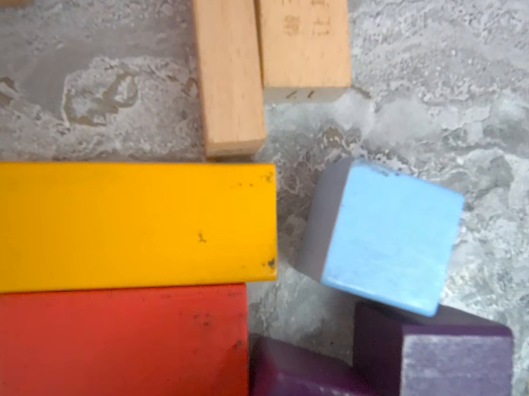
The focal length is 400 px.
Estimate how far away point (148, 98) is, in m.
0.12
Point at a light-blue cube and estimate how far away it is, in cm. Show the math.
Location: (382, 229)
Edges: (362, 296), (399, 173)
Apparent size = sqrt((399 - 362)**2 + (296 - 173)**2) = 128 px
Actual size ~ 2.9 cm
Distance from the camera = focal length * actual size / apparent size = 400 * 2.9 / 128 = 9.1 cm
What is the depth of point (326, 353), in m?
0.12
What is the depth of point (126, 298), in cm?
10.0
